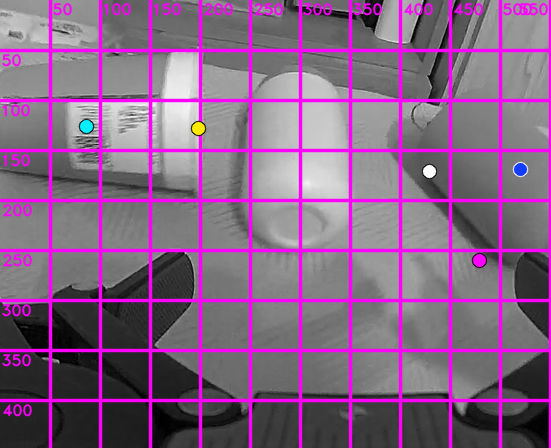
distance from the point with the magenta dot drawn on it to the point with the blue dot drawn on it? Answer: It comes to 6.5 cm.
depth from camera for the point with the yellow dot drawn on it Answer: 25.4 cm or so.
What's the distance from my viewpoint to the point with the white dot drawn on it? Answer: Close to 33.1 cm.
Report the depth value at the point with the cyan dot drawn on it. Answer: Roughly 24.8 cm.
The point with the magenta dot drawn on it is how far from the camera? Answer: I'd say 30.3 cm.
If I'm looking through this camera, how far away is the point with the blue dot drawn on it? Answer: About 27.3 cm from the camera.
